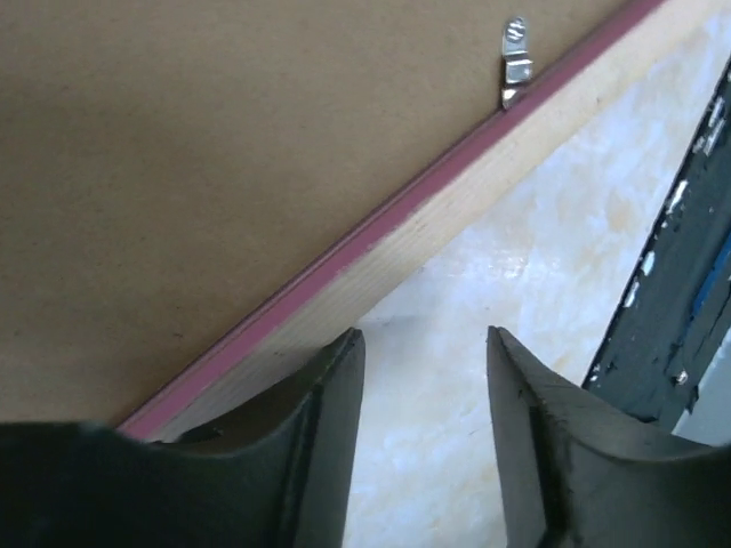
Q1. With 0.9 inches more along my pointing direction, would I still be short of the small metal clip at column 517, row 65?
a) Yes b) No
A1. a

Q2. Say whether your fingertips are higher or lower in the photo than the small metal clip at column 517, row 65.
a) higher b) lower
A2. b

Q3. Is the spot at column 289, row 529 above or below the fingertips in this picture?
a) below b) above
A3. a

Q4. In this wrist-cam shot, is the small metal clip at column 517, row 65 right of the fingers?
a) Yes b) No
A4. a

